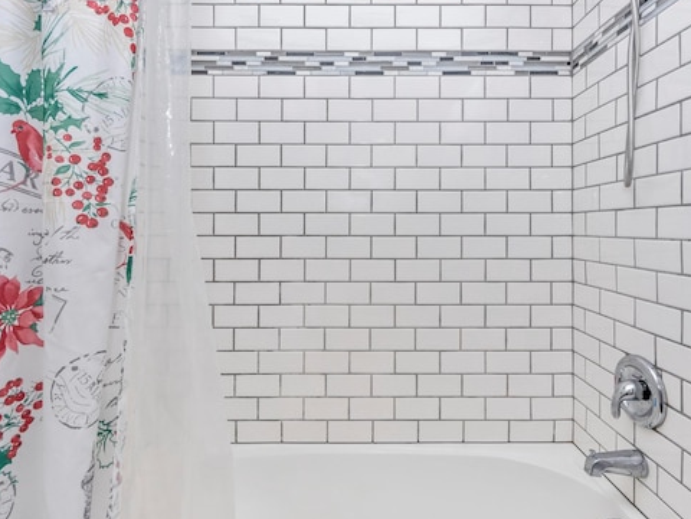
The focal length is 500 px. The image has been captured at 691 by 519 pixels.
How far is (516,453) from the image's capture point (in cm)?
158

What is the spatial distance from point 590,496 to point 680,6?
48.7 inches

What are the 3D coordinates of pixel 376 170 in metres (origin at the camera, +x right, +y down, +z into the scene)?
(0.10, -0.28, 1.59)

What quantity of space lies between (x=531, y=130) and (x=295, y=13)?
0.85 meters

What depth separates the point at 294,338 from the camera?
1621 mm

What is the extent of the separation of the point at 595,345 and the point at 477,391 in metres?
0.39

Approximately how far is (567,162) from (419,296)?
65 centimetres

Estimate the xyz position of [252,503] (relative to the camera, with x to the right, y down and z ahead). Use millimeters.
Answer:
(-287, 756, 1593)

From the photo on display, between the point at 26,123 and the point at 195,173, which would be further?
the point at 195,173

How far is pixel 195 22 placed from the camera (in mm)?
1597

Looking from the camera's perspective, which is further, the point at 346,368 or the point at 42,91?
the point at 346,368

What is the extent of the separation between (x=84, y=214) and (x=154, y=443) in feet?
1.20

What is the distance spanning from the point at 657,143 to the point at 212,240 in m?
1.26

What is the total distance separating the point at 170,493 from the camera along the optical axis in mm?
808

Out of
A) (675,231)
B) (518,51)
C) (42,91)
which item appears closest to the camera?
(42,91)

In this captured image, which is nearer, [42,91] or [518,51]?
[42,91]

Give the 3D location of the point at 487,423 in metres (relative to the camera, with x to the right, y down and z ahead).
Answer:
(0.46, 0.53, 1.63)

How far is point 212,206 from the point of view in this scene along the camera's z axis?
1605 mm

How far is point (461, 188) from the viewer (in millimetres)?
1587

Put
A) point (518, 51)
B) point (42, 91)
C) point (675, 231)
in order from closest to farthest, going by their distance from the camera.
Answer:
point (42, 91)
point (675, 231)
point (518, 51)

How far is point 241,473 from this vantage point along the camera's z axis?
1.59m

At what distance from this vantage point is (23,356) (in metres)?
0.74

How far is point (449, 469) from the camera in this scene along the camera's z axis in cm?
158
